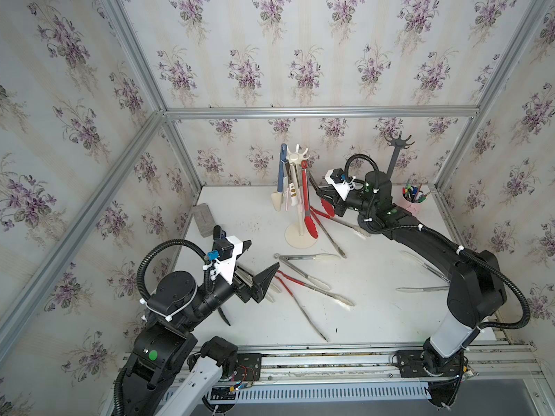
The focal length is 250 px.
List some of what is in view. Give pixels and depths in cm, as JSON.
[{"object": "black tipped steel tongs", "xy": [221, 311], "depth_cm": 82.6}, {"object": "blue handled cream tongs", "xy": [275, 199], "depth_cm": 86.7}, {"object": "grey stone block", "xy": [205, 223], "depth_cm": 105.1}]
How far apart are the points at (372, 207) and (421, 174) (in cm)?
72.3
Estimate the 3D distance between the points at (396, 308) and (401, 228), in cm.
40.7
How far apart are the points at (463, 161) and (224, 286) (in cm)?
110.2
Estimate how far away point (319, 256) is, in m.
0.965
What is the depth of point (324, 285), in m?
0.885
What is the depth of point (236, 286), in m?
0.499
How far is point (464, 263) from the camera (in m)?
0.479
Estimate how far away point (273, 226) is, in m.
1.080
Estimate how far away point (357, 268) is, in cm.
96.7
